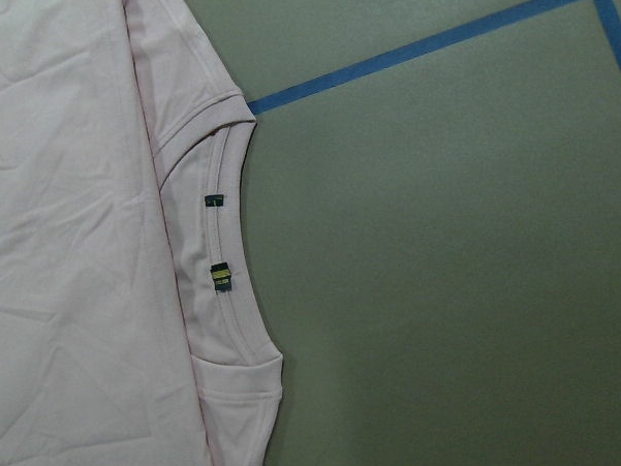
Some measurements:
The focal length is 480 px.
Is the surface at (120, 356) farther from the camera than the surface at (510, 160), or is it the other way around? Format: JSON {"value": "surface at (120, 356)"}
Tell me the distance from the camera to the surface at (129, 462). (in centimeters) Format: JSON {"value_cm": 30.0}
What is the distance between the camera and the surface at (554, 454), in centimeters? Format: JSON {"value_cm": 24.4}
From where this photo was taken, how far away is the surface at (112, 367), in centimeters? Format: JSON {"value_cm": 31.2}
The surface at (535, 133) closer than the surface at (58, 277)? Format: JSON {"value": true}
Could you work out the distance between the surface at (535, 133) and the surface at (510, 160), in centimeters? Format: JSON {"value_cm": 2.0}
